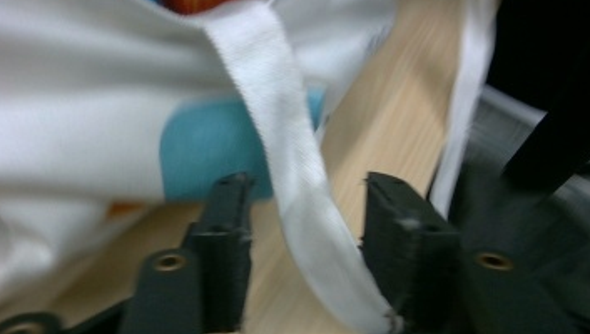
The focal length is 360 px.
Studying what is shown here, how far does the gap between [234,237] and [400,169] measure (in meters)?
0.167

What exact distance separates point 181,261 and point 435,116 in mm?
231

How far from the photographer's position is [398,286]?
0.081 m

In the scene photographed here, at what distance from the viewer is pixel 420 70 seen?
284 mm

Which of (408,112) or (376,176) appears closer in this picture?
(376,176)

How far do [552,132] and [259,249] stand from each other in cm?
39.0

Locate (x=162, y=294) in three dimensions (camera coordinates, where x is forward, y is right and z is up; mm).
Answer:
(59, -22, -21)

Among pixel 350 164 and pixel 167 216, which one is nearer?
pixel 167 216

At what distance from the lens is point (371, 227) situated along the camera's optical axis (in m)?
0.095

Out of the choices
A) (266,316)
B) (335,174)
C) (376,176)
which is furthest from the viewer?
(335,174)

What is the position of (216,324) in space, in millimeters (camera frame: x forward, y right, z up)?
(76, -17, -34)

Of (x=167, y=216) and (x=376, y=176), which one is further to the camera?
(x=167, y=216)

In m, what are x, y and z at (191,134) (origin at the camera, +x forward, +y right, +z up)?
(0.125, -0.036, 0.011)

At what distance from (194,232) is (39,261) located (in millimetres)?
52

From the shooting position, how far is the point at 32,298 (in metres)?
0.116

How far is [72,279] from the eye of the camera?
0.136m

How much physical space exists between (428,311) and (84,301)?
11.7 centimetres

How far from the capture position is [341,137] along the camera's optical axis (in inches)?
8.79

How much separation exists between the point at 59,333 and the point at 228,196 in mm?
44

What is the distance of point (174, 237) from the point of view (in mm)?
158

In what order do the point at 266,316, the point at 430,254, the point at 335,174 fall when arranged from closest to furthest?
the point at 430,254 → the point at 266,316 → the point at 335,174

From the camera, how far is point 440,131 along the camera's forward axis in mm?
252

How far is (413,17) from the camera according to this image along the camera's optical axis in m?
0.314
